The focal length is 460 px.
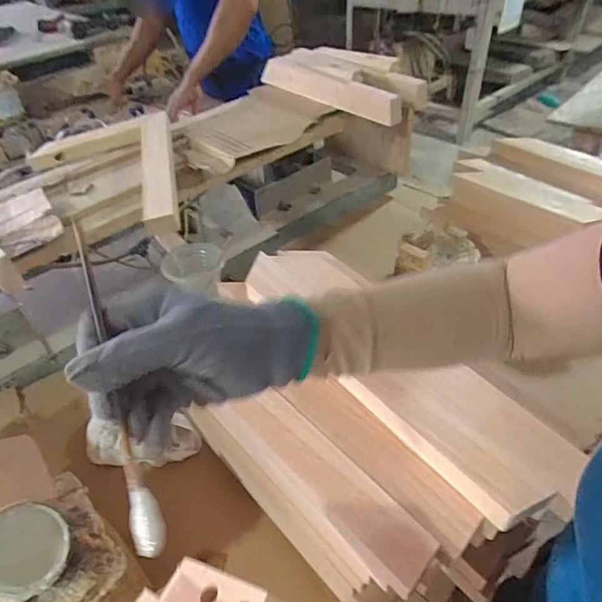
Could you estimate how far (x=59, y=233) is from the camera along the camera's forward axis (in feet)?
2.405

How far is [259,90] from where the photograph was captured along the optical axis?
118.2cm

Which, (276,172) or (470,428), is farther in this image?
(276,172)

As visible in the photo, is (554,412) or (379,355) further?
(554,412)

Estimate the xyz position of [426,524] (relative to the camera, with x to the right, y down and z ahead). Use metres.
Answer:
(0.106, 0.189, 0.374)

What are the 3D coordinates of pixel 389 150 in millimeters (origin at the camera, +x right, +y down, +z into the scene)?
(229, -387, 1246)

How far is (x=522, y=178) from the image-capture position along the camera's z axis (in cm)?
98.9

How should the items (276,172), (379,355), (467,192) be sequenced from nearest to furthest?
(379,355) < (467,192) < (276,172)

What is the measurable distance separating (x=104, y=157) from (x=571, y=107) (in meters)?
1.897

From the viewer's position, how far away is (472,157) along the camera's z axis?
106.0cm

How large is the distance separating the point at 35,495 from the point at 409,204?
1.092 metres

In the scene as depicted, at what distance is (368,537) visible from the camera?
0.368 metres

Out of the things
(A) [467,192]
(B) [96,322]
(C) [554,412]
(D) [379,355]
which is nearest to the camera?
(B) [96,322]

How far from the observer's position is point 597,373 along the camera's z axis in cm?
73.5

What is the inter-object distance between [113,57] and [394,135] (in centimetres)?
161.0

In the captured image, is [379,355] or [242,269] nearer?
[379,355]

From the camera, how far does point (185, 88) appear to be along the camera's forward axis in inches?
60.84

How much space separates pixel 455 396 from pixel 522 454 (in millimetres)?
75

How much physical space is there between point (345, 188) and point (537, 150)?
435 mm

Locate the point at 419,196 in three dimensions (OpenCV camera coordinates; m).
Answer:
(0.322, -0.279, 1.295)

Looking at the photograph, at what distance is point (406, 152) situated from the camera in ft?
4.196

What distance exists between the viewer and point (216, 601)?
0.247 m

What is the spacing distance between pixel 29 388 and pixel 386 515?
712 millimetres
